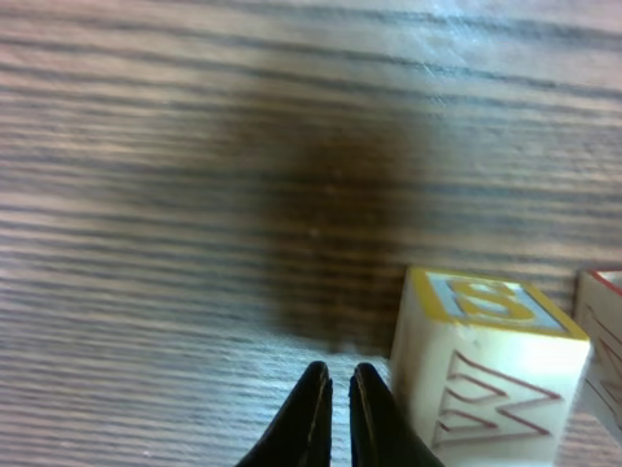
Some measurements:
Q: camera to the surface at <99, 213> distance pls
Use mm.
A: 105 millimeters.
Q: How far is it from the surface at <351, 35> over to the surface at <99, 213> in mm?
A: 73 millimeters.
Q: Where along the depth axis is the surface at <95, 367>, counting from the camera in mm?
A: 116 millimeters.
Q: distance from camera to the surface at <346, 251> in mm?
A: 100 millimeters.
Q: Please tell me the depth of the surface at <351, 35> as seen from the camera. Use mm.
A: 89 millimeters.
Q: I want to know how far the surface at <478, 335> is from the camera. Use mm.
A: 70 millimeters.
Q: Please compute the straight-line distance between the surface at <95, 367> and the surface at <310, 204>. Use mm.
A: 74 millimeters.
